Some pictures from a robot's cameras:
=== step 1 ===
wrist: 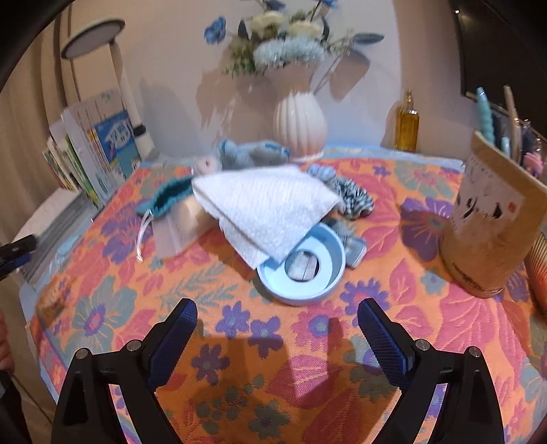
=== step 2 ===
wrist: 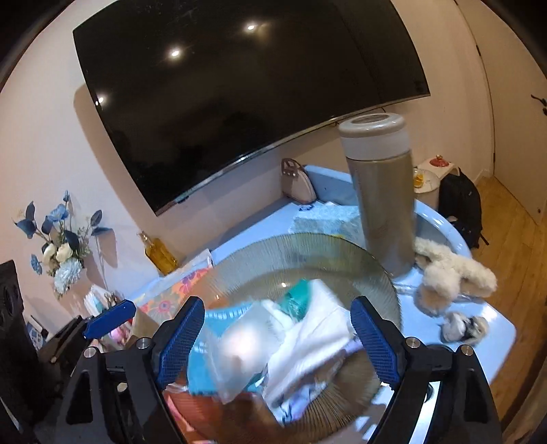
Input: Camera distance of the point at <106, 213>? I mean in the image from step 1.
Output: The camera is 337 millimeters from the point at <106, 213>.
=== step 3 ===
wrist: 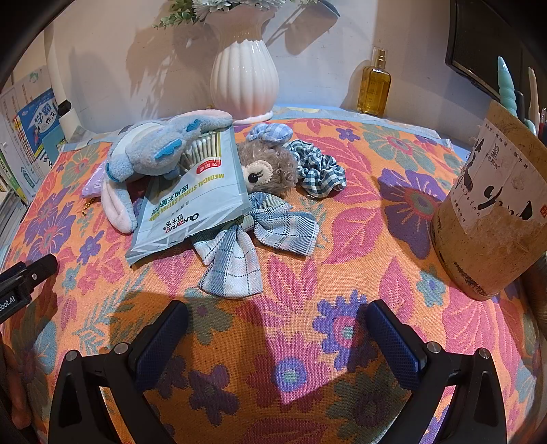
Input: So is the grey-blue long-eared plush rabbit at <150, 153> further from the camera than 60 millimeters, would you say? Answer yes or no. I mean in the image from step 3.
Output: Yes
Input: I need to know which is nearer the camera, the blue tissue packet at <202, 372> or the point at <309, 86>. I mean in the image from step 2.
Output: The blue tissue packet at <202, 372> is nearer the lens.
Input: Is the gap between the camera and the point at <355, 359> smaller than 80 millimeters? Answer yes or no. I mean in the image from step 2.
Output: No
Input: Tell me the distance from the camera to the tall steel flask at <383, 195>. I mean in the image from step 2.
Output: About 181 millimeters.
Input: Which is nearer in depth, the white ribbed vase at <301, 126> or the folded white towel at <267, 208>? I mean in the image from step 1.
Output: The folded white towel is nearer the lens.
